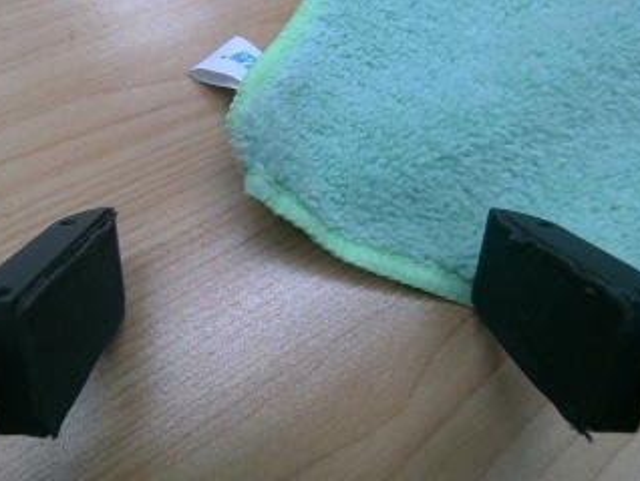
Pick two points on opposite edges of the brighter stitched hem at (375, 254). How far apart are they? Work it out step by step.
Physical size ≈ 5.9 cm
Endpoints: (246, 184), (469, 305)
Size in the image = sqrt((469 - 246)^2 + (305 - 184)^2) = 254 px
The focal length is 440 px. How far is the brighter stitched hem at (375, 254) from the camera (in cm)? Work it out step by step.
Distance = focal length * physical size / size in the image = 440 * 5.9 / 254 = 10.2 cm
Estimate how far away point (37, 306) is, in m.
0.063
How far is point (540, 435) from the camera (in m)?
0.089
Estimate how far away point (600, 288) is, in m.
0.063
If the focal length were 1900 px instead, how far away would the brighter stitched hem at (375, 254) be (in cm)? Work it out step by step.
Distance = focal length * physical size / size in the image = 1900 * 5.9 / 254 = 44.1 cm
